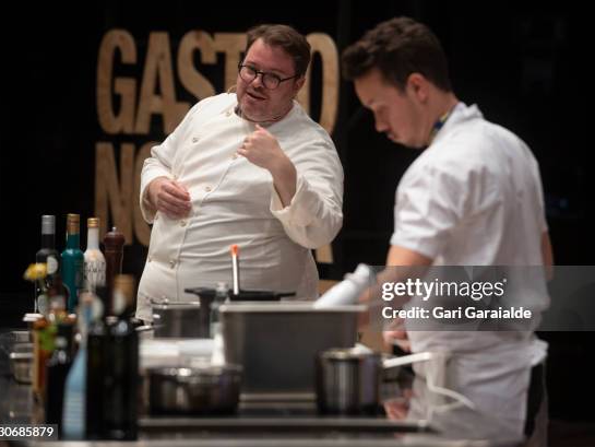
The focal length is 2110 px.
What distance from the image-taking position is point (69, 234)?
610 centimetres

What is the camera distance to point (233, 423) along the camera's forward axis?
11.3ft

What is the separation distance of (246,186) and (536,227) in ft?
6.23

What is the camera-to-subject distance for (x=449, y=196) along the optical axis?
13.5 feet

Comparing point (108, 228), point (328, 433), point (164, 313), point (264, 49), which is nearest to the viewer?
point (328, 433)

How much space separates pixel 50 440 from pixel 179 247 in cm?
266

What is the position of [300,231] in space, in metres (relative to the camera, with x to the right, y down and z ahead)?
(0.01, 0.02, 5.84)

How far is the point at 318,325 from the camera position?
3.89m

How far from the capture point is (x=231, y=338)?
12.7 feet

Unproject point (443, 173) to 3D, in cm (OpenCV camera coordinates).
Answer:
(29, -10, 413)

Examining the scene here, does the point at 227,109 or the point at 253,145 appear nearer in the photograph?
the point at 253,145

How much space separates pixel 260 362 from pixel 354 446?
73cm

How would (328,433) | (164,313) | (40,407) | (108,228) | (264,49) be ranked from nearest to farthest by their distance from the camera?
(328,433) → (40,407) → (164,313) → (264,49) → (108,228)

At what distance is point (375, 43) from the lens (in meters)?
4.30

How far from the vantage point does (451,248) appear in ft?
14.1

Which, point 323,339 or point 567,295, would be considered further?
point 567,295

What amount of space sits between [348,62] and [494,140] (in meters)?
0.34

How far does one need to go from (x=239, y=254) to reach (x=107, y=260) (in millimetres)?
385

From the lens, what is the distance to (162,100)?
37.3 feet

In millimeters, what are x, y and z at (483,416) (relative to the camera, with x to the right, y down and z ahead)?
(327, 340, 3706)

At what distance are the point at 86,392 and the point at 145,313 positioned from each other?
113 inches

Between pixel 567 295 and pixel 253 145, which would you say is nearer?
pixel 253 145

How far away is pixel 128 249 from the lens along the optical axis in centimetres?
1161
